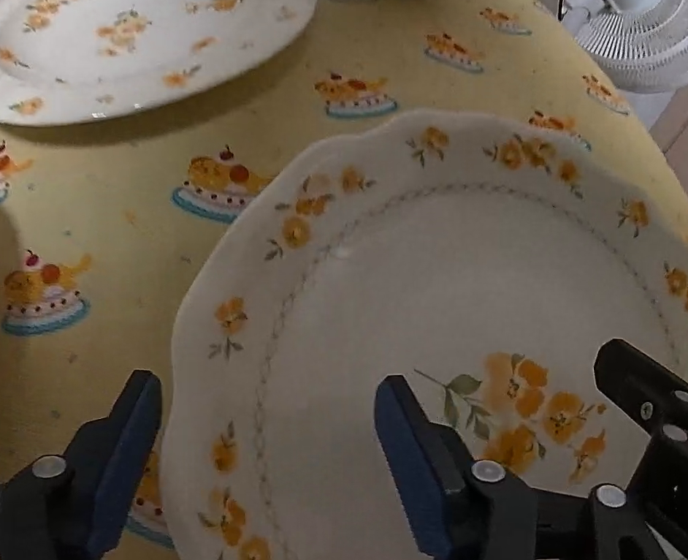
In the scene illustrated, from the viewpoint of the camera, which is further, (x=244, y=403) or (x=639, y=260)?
(x=639, y=260)

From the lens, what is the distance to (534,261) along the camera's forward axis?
6.38 inches

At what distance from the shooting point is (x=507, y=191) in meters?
0.165

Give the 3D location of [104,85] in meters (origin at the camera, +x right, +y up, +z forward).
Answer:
(-0.092, 0.077, 0.146)

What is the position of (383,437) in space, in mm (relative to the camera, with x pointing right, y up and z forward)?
(10, -37, 103)

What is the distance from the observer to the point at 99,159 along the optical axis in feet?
0.548

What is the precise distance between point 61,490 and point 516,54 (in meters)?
0.307

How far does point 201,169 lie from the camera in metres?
0.171

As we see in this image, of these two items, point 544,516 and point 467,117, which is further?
point 467,117

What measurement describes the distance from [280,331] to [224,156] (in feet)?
0.288

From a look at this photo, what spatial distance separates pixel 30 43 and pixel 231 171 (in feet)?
0.515

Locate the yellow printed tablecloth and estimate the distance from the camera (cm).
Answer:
(115, 221), 15.5 cm

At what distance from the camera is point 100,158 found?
0.548 feet

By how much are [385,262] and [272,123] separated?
0.284ft

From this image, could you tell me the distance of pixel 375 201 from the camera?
0.149m

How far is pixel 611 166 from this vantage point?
21.5 centimetres

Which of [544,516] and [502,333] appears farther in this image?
[502,333]

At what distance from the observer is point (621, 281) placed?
161mm
